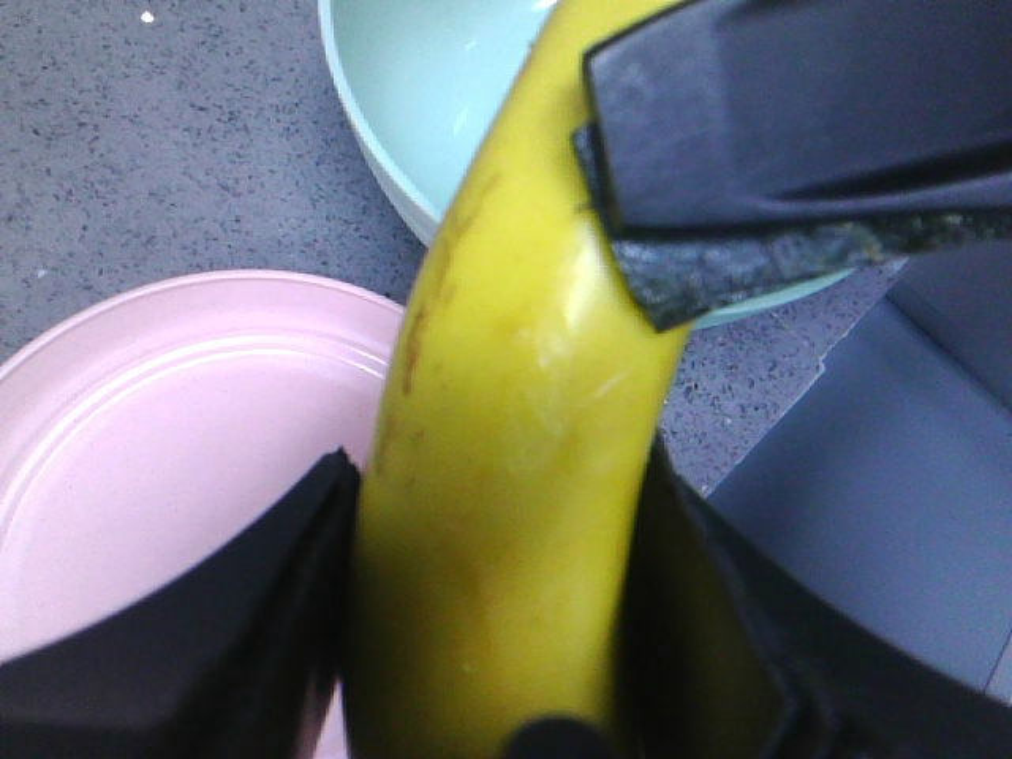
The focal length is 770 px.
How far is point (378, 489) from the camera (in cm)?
10.4
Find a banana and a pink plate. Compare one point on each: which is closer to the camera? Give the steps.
Banana: pixel (528, 383), depth ≈ 9.4 cm
Pink plate: pixel (174, 407), depth ≈ 27.1 cm
Comparison: 9.4 < 27.1
Answer: banana
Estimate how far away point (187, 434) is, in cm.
26.9
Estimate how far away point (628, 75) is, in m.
0.088
